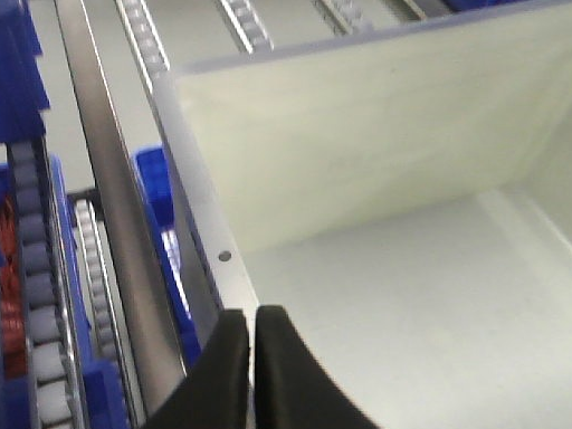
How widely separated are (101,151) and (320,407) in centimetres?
54.3

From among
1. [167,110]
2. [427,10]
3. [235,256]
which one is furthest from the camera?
[427,10]

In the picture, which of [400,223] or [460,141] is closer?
[460,141]

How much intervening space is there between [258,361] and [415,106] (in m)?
0.36

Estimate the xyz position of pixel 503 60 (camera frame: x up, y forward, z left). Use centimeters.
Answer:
(11.7, 43.0, -16.4)

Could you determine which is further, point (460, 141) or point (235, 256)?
point (460, 141)

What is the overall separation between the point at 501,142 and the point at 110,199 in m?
0.37

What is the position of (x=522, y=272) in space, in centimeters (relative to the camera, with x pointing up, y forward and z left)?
(-5.3, 53.0, -21.9)

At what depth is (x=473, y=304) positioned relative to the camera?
505 mm

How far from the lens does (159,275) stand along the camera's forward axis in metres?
0.48

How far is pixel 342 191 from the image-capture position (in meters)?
0.47

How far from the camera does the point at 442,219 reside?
1.842 ft

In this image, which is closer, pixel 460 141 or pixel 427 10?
pixel 460 141

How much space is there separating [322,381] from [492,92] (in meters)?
0.42

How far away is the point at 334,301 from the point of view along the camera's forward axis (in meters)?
0.49

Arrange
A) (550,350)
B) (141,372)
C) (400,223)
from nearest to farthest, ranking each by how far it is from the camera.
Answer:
(141,372), (550,350), (400,223)

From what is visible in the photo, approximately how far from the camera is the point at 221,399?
81mm

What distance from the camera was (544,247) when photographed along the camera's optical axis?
546 mm

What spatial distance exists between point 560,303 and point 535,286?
0.02 metres

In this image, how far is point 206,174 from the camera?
11.41 inches

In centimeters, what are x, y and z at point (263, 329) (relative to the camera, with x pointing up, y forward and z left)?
(-2.2, 10.4, 0.4)

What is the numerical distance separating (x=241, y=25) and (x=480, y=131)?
39.5 cm

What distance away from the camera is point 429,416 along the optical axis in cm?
43.8
